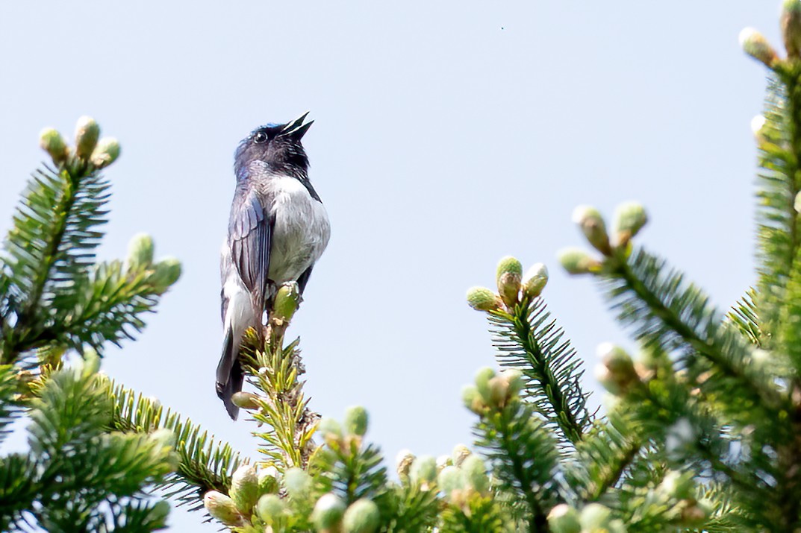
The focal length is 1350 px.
- true width of the bird at [266, 237]: 0.047 meters
- the bird at [266, 237] distance to camera: 0.651 meters
- length estimate for the bird at [266, 237]: 0.150 meters
